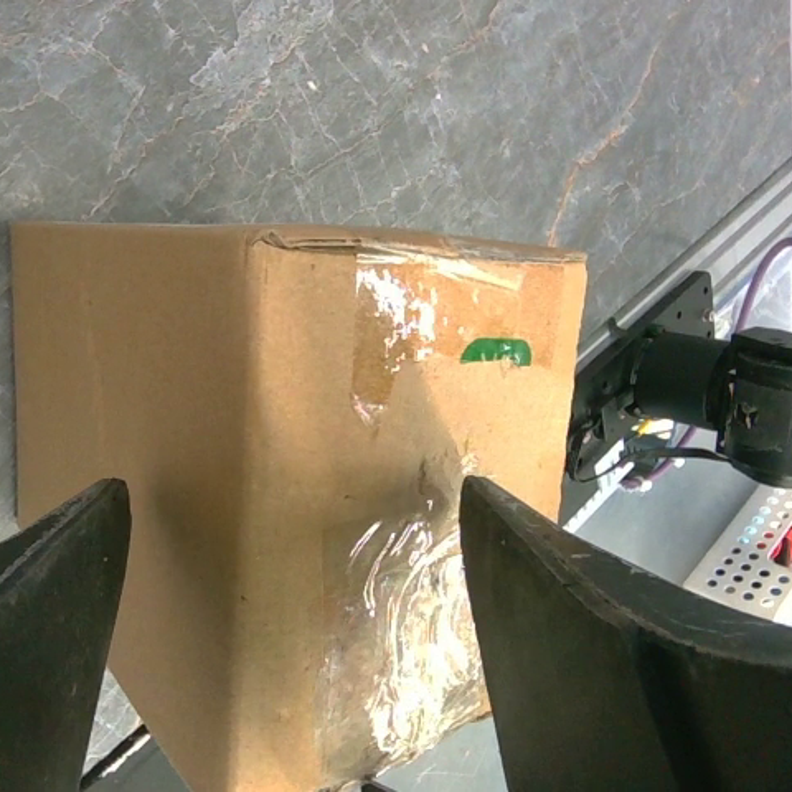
Q: Swinging the camera right or left would put the express box at (249, 429) farther from the centre of view. Which is it?
A: right
Q: Suppose a hand presses on the camera-view right side of the small green sticker at (494, 350) and shoves it sideways; will the small green sticker at (494, 350) go away from the gripper or toward the gripper?
A: toward the gripper
